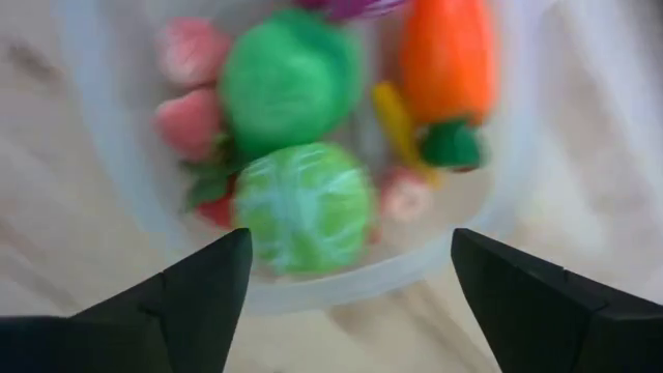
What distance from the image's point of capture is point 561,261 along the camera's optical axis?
9.98 inches

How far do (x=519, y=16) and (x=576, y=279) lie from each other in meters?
0.162

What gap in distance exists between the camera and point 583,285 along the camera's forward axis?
6.9 centimetres

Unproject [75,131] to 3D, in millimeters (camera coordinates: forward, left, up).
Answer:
(155, 119, 26)

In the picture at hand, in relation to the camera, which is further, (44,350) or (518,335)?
(518,335)

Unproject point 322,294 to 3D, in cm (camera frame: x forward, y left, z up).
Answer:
(20.6, 0.5, -6.5)

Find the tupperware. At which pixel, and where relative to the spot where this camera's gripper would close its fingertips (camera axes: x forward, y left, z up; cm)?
(310, 285), offset (9.3, 2.3, -4.0)

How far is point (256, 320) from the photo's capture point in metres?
0.203

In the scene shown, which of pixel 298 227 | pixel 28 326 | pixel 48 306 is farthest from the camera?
pixel 48 306

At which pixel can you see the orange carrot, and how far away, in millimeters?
[447, 62], 152 millimeters

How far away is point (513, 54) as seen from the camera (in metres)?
0.184

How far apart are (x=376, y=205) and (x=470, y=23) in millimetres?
97

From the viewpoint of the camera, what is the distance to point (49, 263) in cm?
16.8

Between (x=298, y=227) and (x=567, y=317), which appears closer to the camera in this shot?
(x=567, y=317)

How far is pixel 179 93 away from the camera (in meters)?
0.160

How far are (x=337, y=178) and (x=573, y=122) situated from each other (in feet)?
0.557

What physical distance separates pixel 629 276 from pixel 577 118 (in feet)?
0.522

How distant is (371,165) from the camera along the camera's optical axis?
18.1 cm

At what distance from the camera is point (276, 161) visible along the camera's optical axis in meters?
0.128
